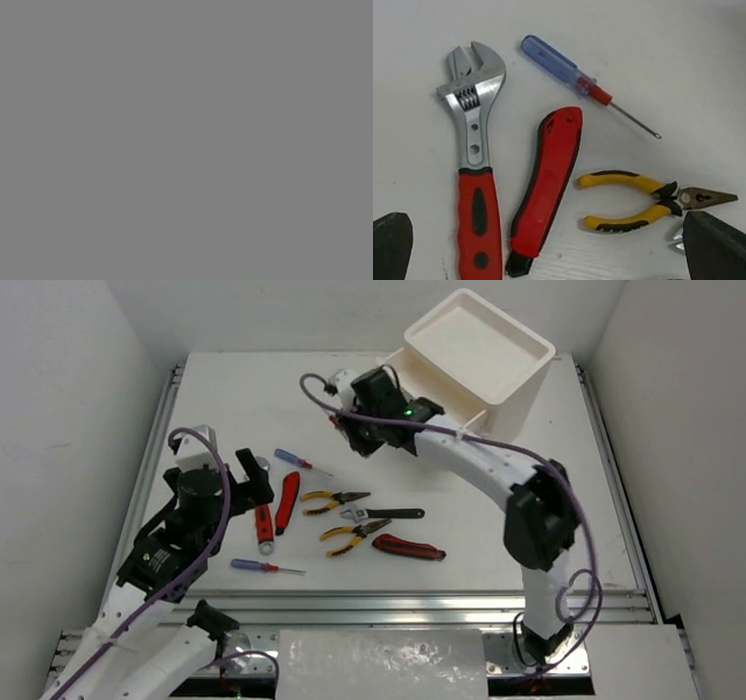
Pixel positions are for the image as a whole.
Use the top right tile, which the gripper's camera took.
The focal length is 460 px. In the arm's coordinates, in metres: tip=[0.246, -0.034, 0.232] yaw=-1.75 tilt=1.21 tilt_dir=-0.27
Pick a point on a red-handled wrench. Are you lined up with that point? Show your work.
Red-handled wrench: at (477, 212)
Spot straight below the gripper: (495, 278)
Gap right in the image ≈ -0.017 m
Gap up in the image ≈ 0.052 m
Image right, in the arm's axes = (cos(yaw), sin(yaw)) = (cos(-1.75), sin(-1.75)) = (-0.178, -0.984)
Image up, in the arm's axes = (-sin(yaw), cos(yaw)) = (0.984, -0.178)
Move = gap right · image right + gap up · image up = -0.017 · (-0.178, -0.984) + 0.052 · (0.984, -0.178) = (0.054, 0.007) m
Target = tip + move = (0.246, -0.034) + (0.054, 0.007) = (0.300, -0.027) m
Length of the move = √(0.054² + 0.007²) = 0.054 m
Lined up (within 0.02 m)? 0.054 ≥ 0.02, so no
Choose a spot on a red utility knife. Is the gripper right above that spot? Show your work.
Red utility knife: at (547, 182)
Spot straight below the gripper: (495, 278)
Gap right in the image ≈ 0.039 m
Gap up in the image ≈ 0.079 m
Image right, in the arm's axes = (cos(yaw), sin(yaw)) = (cos(-1.75), sin(-1.75)) = (-0.178, -0.984)
Image up, in the arm's axes = (-sin(yaw), cos(yaw)) = (0.984, -0.178)
Move = gap right · image right + gap up · image up = 0.039 · (-0.178, -0.984) + 0.079 · (0.984, -0.178) = (0.071, -0.052) m
Target = tip + move = (0.246, -0.034) + (0.071, -0.052) = (0.317, -0.086) m
Length of the move = √(0.071² + (-0.052)²) = 0.088 m
Lined up (within 0.02 m)? 0.088 ≥ 0.02, so no
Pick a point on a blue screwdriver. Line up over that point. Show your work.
Blue screwdriver: at (566, 77)
Spot straight below the gripper: (495, 278)
Gap right in the image ≈ 0.060 m
Gap up in the image ≈ 0.189 m
Image right, in the arm's axes = (cos(yaw), sin(yaw)) = (cos(-1.75), sin(-1.75)) = (-0.178, -0.984)
Image up, in the arm's axes = (-sin(yaw), cos(yaw)) = (0.984, -0.178)
Move = gap right · image right + gap up · image up = 0.060 · (-0.178, -0.984) + 0.189 · (0.984, -0.178) = (0.175, -0.093) m
Target = tip + move = (0.246, -0.034) + (0.175, -0.093) = (0.421, -0.127) m
Length of the move = √(0.175² + (-0.093)²) = 0.198 m
Already lined up (within 0.02 m)? 0.198 ≥ 0.02, so no
